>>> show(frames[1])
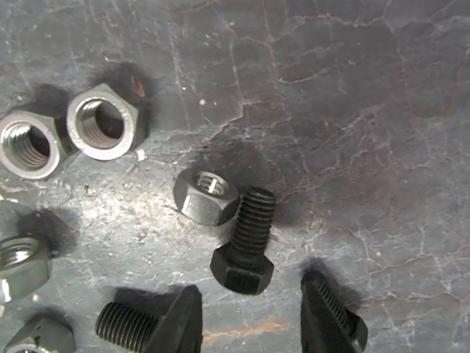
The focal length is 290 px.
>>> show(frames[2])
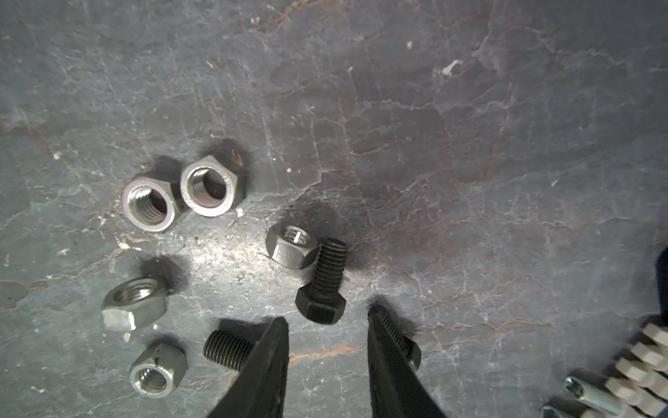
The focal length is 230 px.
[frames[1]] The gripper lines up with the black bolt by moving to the left.
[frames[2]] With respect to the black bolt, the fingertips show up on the right side of the frame.
